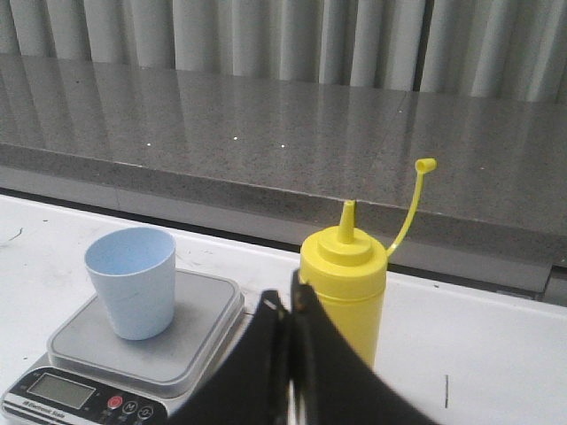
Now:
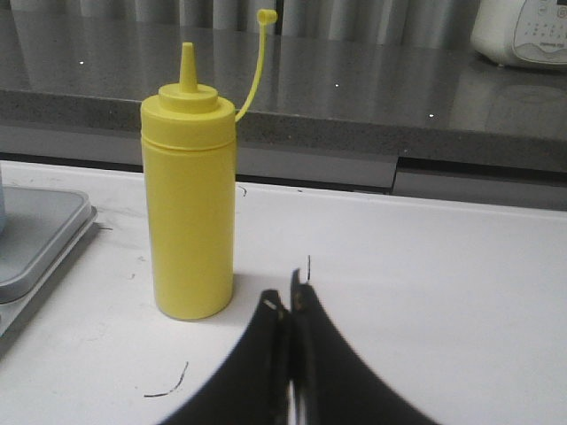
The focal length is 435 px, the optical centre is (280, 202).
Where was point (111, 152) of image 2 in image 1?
[255, 230]
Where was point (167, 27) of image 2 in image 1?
[307, 87]
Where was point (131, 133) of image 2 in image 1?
[275, 215]
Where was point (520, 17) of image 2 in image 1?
out of view
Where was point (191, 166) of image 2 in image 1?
[343, 314]
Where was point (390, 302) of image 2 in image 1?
out of view
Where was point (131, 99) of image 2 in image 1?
[279, 187]
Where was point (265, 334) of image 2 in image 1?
on the gripper
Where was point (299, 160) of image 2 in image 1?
[437, 255]
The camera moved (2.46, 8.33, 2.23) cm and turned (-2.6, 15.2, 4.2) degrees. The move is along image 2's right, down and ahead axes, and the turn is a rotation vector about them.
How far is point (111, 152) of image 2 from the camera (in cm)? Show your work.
Match in image 1: (255, 230)
Lens distortion: small
With the camera's turn undone = (255, 230) rotated by (2.6, -15.2, -4.2) degrees = (136, 217)
Shift in y = 217 - 152 = 65 px
Pixels from centre = 217 - 202 = 15 px
Depth = (focal length * move down - pixels from centre * move ahead) / shift = (435 * 8.33 - 15 * 2.23) / 65 = (3623.55 - 33.45) / 65 = 3590.1 / 65 = 55.2 cm
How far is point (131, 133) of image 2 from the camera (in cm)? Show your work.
Match in image 1: (275, 215)
Lens distortion: small
With the camera's turn undone = (275, 215) rotated by (2.6, -15.2, -4.2) degrees = (157, 200)
Shift in y = 200 - 133 = 67 px
Pixels from centre = 200 - 202 = -2 px
Depth = (focal length * move down - pixels from centre * move ahead) / shift = (435 * 8.33 - (-2) * 2.23) / 67 = (3623.55 - (-4.46)) / 67 = 3628.01 / 67 = 54.1 cm
